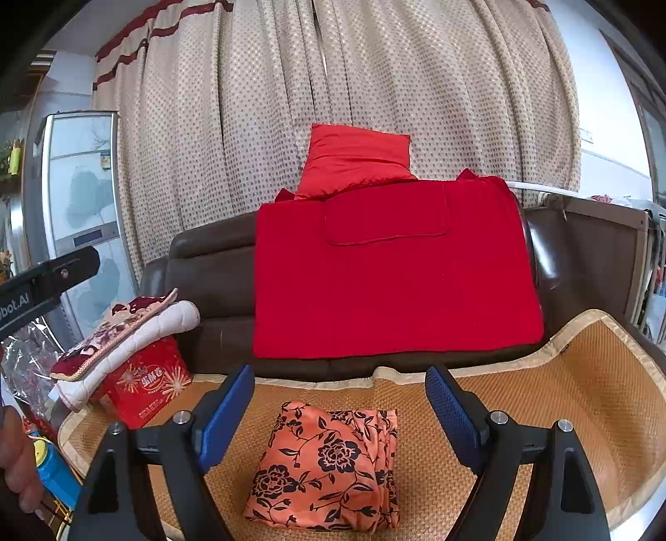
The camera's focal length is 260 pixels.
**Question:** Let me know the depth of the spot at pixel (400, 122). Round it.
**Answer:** roughly 91 cm

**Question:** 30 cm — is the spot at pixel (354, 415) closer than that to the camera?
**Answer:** no

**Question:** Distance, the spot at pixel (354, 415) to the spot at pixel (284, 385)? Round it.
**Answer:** roughly 30 cm

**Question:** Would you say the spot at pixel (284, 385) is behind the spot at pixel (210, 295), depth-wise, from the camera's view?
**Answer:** no

